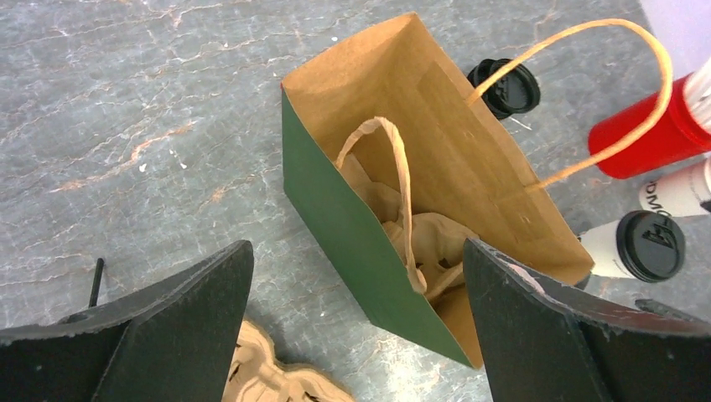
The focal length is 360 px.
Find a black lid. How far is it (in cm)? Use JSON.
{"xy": [650, 234], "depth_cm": 44.1}
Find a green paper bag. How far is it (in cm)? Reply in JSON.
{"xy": [386, 74], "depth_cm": 30.9}
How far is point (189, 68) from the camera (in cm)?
49.2
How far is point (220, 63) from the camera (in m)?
0.50
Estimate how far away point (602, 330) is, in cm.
6.3
